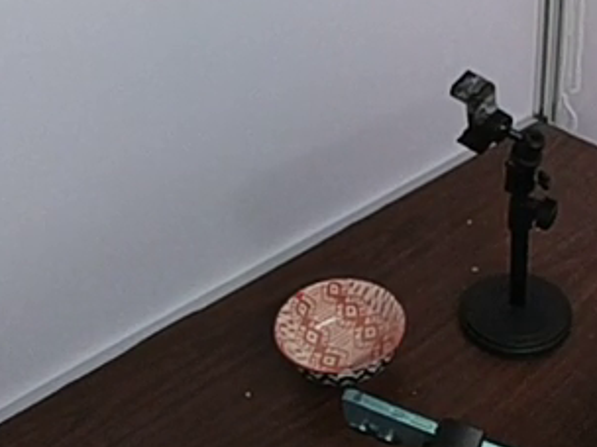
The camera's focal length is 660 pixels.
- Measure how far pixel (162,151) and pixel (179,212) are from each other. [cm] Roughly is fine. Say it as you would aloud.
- Seven centimetres
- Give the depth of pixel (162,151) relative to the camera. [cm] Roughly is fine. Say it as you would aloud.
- Sixty-five centimetres
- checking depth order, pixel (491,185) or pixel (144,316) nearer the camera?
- Pixel (144,316)
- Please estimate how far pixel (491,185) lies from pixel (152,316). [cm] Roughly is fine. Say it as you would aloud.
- Forty-five centimetres
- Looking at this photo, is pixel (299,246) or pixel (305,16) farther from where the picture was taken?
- Pixel (299,246)
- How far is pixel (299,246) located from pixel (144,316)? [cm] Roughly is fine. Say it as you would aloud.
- Twenty centimetres
